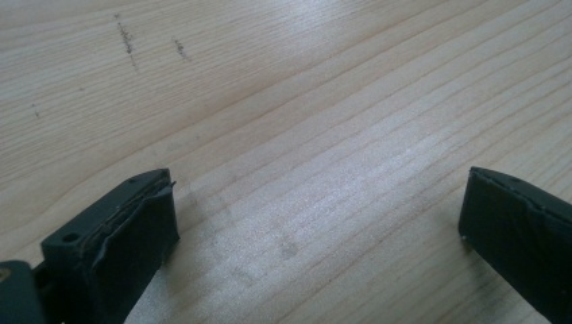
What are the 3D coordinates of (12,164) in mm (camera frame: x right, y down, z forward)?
(-103, 1, 109)

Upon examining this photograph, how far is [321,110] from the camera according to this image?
11.9 cm

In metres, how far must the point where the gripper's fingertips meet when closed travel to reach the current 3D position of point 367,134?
0.029

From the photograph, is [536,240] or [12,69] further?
[12,69]

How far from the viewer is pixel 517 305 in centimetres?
8.8

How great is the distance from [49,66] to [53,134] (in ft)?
0.124

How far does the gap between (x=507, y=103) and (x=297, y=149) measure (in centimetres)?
9.0

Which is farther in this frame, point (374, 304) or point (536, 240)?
point (374, 304)

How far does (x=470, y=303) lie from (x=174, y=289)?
3.56 inches

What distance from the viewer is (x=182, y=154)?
0.363 ft

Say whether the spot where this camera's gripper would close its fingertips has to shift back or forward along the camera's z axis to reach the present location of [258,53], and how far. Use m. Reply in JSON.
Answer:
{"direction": "forward", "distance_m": 0.019}

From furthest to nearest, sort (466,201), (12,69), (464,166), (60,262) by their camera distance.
1. (12,69)
2. (464,166)
3. (466,201)
4. (60,262)

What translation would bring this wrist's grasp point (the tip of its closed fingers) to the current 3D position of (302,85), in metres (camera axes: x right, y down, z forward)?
(-0.003, -0.040, 0.011)

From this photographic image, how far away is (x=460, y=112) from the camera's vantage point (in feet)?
0.389

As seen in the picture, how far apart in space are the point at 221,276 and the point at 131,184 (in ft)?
0.129

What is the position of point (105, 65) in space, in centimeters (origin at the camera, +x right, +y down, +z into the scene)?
(-8.1, -4.3, 13.0)

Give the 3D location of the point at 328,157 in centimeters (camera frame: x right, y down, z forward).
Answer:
(1.6, -0.2, 11.0)

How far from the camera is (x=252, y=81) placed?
0.126 metres

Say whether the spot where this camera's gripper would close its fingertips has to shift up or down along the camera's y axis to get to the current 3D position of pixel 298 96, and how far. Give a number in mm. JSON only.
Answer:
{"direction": "up", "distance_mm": 35}

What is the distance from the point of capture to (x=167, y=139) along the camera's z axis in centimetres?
11.3

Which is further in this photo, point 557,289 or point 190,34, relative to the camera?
point 190,34

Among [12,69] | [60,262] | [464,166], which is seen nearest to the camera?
[60,262]

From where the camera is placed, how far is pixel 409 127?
115 mm

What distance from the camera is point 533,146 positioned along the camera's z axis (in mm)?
112

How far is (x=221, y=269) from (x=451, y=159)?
9.1cm

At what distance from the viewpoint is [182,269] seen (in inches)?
3.65
